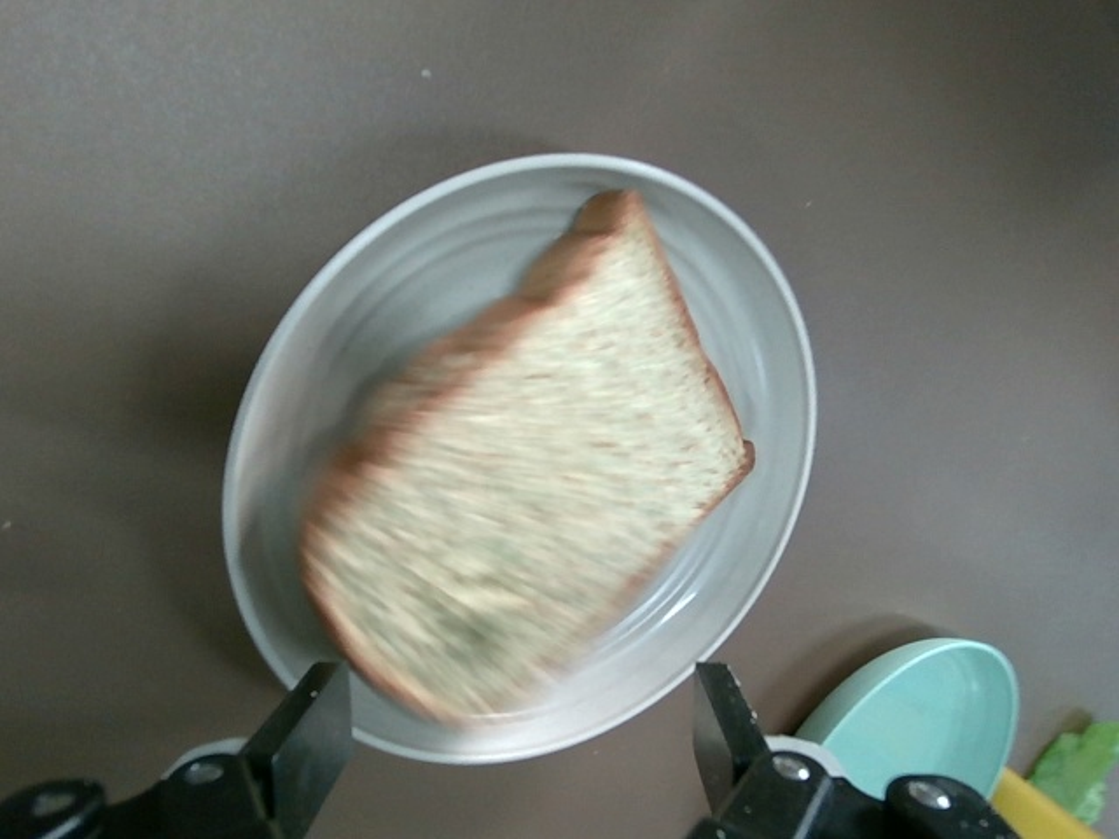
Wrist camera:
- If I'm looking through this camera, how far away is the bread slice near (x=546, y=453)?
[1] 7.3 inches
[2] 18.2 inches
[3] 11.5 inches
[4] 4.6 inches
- [1] 7.3 inches
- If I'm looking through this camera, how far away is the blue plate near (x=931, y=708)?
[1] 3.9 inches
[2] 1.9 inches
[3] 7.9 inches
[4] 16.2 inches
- [4] 16.2 inches
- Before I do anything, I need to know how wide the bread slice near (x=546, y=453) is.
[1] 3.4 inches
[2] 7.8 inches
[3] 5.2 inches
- [3] 5.2 inches
